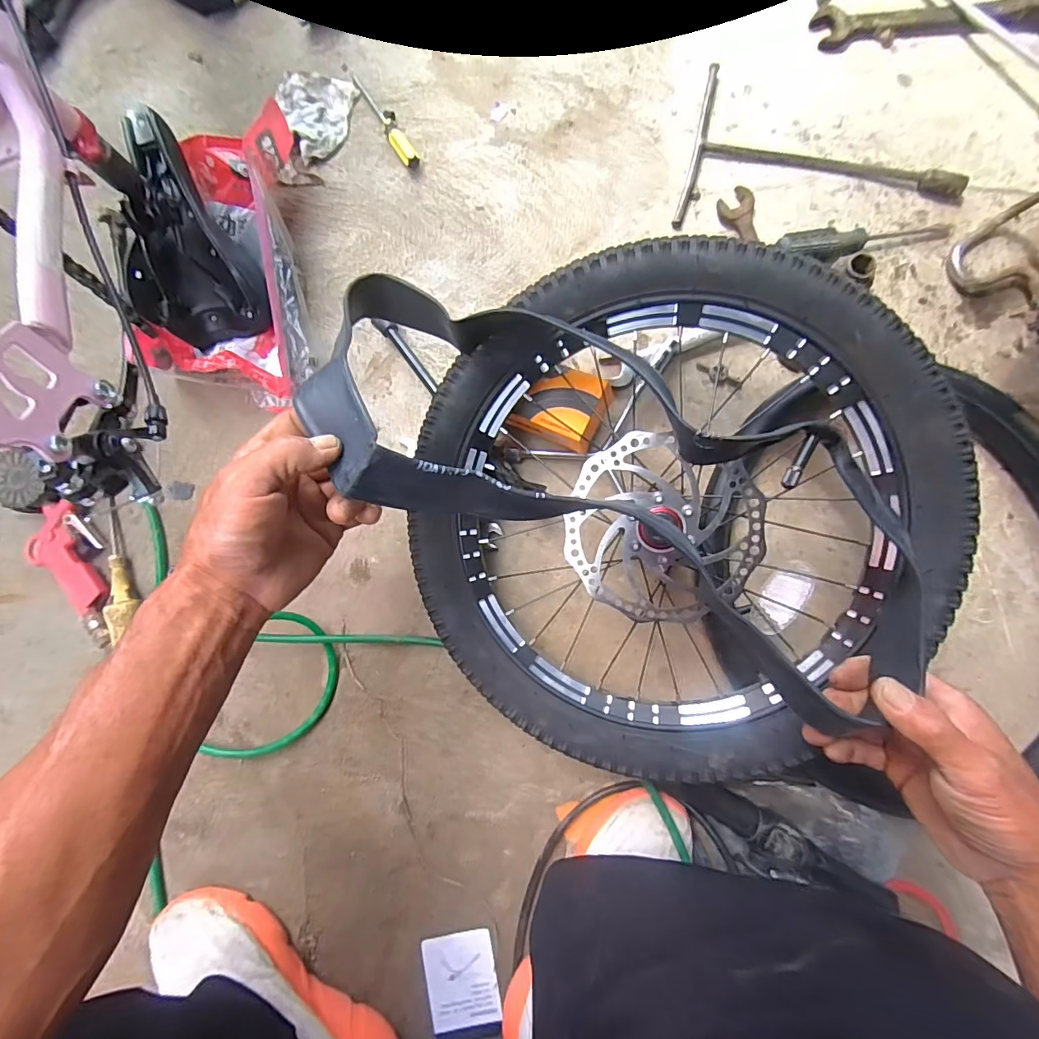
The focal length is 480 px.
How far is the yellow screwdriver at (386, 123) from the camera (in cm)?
58.2
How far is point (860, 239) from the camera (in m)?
0.499
